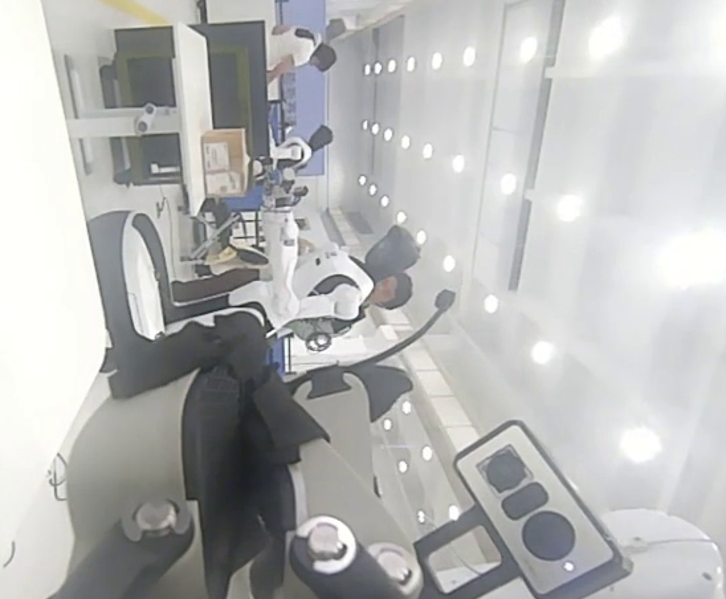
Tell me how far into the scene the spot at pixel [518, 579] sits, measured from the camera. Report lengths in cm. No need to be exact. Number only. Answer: 23
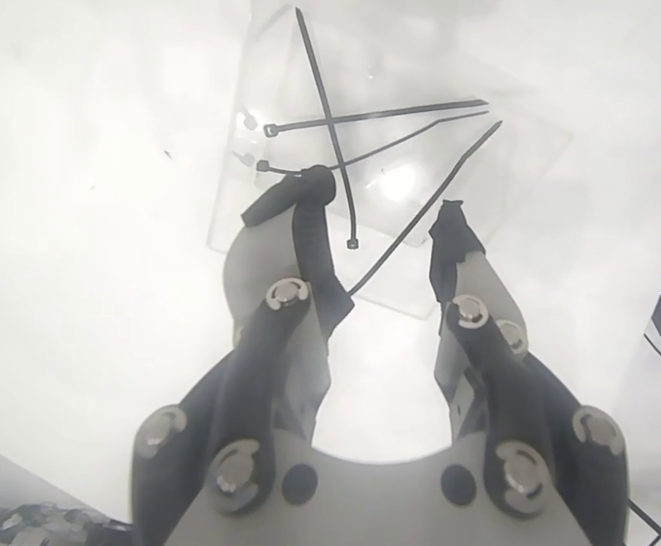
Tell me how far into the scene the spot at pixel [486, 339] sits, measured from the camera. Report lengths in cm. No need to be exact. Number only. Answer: 8
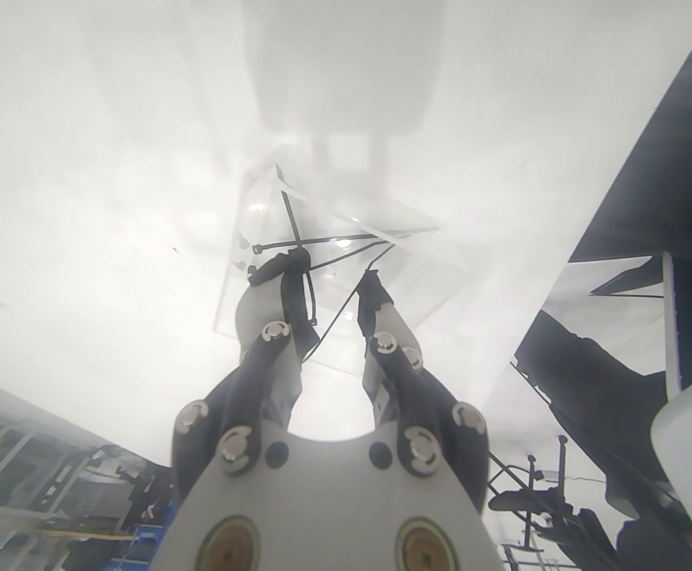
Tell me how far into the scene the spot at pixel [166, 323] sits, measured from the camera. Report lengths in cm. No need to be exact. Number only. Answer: 21
